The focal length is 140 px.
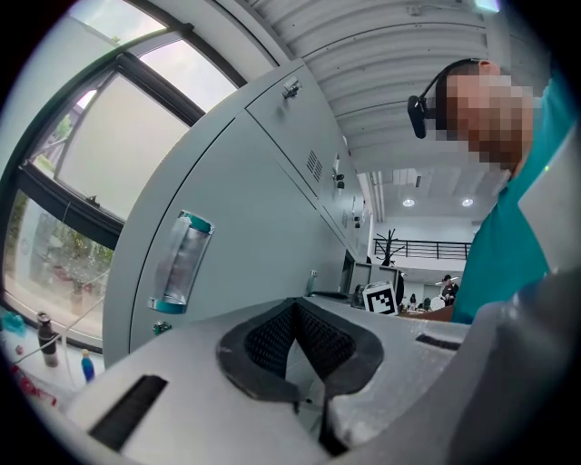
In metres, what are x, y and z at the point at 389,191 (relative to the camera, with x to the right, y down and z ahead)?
(3.852, -1.547, 4.559)

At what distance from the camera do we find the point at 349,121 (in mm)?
1287

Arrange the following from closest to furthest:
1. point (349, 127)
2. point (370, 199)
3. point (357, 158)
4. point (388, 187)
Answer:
point (349, 127), point (357, 158), point (388, 187), point (370, 199)

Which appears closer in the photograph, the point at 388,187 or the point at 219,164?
the point at 219,164

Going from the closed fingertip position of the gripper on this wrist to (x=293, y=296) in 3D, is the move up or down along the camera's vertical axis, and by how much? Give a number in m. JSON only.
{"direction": "down", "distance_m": 0.091}

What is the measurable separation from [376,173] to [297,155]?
5.20 metres

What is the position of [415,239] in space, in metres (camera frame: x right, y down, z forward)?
(5.153, 0.354, 4.534)

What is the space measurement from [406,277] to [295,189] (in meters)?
7.19

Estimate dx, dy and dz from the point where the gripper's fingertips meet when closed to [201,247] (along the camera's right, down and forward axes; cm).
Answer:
(-11.0, -3.4, 2.9)

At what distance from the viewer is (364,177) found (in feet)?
13.90

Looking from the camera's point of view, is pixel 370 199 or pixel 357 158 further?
pixel 370 199

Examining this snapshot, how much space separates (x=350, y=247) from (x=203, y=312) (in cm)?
66.9

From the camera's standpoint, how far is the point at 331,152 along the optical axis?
1.449 feet

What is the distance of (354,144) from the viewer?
1.55 metres

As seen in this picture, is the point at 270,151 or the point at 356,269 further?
the point at 356,269

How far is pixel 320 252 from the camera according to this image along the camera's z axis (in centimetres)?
38.3

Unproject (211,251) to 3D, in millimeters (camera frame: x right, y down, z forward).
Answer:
(-94, 24, 150)

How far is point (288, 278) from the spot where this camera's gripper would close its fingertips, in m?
0.16

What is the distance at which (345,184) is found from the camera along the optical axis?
22.21 inches

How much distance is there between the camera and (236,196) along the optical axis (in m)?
0.17

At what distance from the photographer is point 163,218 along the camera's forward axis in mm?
106

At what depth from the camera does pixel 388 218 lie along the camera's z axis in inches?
225.84

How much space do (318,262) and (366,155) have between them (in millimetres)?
1759

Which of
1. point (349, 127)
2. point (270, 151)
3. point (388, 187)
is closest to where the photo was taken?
point (270, 151)

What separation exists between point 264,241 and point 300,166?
187 mm

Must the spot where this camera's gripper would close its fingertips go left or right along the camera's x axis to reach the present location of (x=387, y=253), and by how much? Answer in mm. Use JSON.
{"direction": "right", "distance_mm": 1167}

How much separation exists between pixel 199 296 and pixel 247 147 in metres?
0.21
